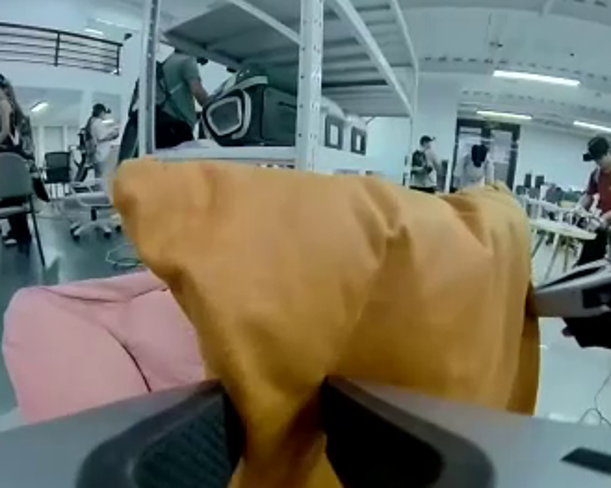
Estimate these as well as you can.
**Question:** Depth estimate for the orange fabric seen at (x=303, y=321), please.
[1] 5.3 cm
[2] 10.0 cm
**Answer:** 2

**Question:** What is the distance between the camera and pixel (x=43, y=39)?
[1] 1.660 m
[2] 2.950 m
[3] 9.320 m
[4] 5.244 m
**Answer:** 2

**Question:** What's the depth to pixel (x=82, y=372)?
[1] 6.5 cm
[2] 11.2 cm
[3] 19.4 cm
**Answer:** 3

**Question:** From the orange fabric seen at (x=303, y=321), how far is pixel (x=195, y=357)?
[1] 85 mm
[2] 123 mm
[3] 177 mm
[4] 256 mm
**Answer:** 4

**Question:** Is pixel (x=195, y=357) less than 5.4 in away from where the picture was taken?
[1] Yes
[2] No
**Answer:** 2

